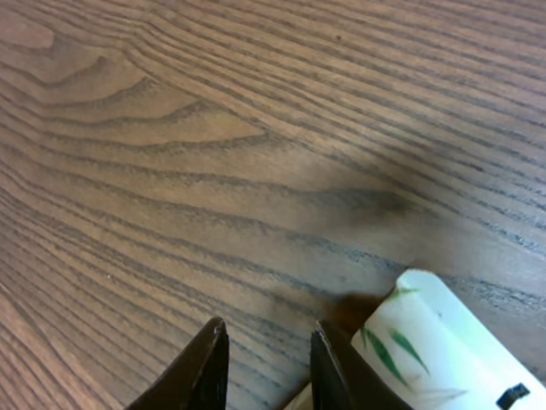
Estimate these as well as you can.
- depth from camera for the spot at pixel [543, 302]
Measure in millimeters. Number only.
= 102
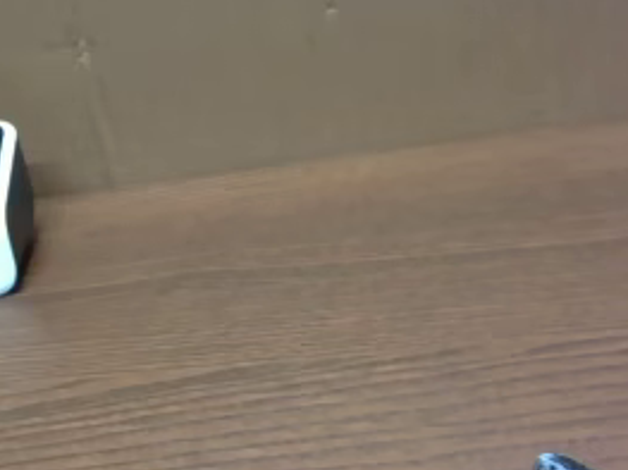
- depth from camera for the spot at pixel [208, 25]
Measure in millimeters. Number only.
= 586
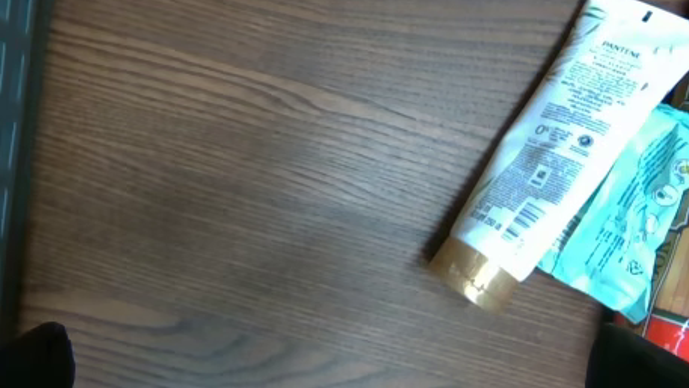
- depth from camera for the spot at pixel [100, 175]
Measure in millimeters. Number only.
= 299
